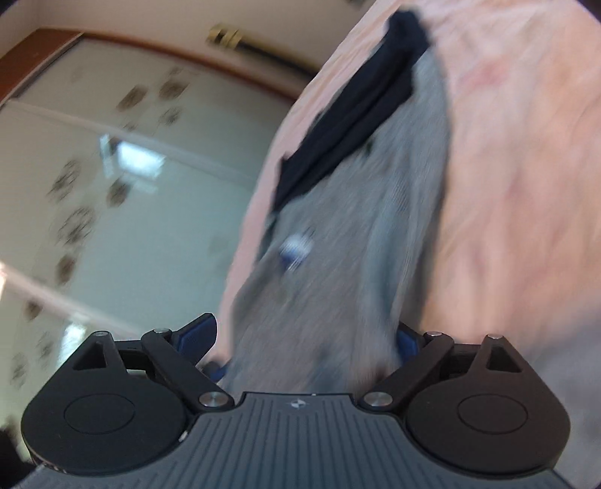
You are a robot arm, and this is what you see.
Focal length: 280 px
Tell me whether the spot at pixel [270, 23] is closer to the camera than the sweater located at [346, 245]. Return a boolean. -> false
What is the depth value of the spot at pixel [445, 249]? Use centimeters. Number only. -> 13.1
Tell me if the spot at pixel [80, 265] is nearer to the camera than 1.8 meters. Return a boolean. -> true
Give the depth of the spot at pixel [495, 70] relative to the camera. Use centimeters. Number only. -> 11.3
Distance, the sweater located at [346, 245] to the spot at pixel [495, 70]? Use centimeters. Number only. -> 17.7
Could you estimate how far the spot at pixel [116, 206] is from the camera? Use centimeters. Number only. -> 89.9
